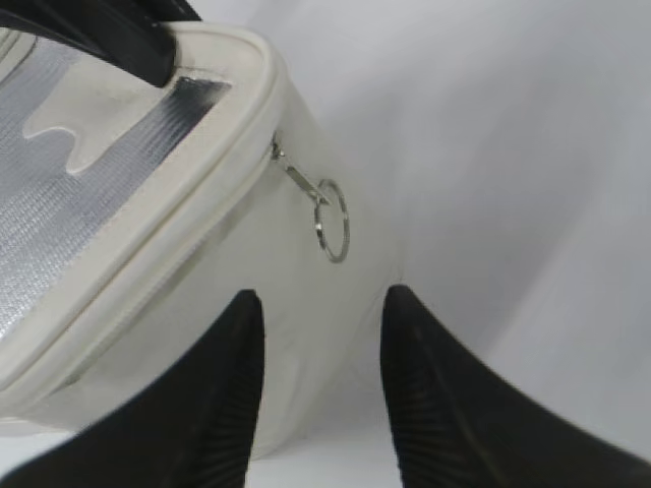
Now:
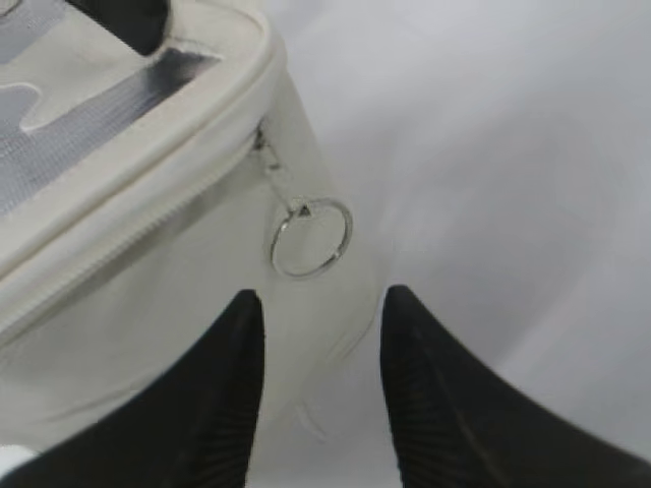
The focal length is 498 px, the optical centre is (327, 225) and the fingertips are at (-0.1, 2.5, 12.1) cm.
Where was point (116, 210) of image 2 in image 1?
[168, 235]
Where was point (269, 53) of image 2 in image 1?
[273, 75]
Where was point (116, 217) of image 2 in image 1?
[169, 240]
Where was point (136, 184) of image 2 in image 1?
[180, 210]
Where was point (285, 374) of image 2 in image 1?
[332, 346]
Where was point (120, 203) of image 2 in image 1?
[170, 229]
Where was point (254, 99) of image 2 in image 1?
[267, 118]
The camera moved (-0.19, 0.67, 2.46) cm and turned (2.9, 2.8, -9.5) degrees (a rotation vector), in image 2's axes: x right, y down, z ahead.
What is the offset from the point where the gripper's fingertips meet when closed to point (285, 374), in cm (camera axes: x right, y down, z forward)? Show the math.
Same point in image 1: (332, 346)
Lens distortion: small
With the camera's turn undone = (332, 346) rotated by (-2.9, -2.8, 9.5) degrees = (285, 370)
Disparity in y = 370 - 374 = -4 px, too small to triangulate
Depth by eye: about 18.5 cm
Right of the camera = (x - centre x) * depth / focal length = (285 - 327) * 18.5 / 498 = -1.6 cm
Down from the camera = (y - centre y) * depth / focal length = (374 - 225) * 18.5 / 498 = 5.5 cm
Offset = (right, down, depth) - fingertips = (-1.6, 5.5, 18.5) - (-0.1, 2.5, 12.1) = (-1.5, 3.0, 6.4) cm
Between the fingers? no
